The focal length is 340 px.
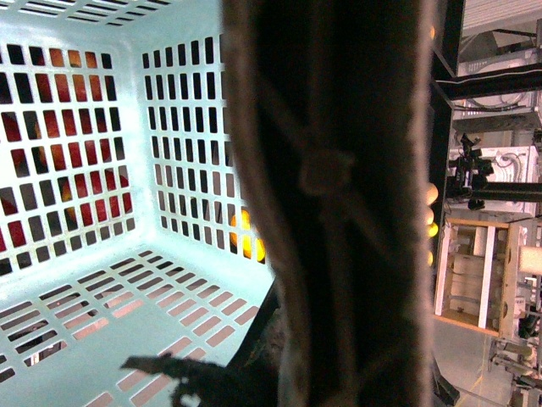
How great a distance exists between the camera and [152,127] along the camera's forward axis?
0.325m

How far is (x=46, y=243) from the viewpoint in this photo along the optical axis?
0.907 ft

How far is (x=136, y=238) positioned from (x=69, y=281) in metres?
0.075

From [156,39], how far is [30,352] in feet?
0.823

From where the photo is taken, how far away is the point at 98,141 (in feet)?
0.956

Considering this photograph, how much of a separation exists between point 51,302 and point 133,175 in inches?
5.06

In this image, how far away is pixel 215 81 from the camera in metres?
0.266

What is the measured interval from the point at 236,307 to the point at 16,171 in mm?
202

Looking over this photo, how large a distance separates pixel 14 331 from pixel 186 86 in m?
0.227

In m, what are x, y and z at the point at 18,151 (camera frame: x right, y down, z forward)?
(-0.190, -0.043, 0.252)

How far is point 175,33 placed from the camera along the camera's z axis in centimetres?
26.5

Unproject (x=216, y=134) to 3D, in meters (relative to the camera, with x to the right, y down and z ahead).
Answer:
(-0.044, -0.061, 0.278)

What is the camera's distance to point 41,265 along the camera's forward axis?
0.279 meters

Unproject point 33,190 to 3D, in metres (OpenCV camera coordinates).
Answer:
(-0.186, -0.014, 0.263)

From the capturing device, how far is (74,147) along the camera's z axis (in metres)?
0.278

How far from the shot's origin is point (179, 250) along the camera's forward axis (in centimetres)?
33.1

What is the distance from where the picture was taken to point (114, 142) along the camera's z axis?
0.309 m

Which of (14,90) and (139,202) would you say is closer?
(14,90)

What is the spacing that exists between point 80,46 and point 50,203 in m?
0.128
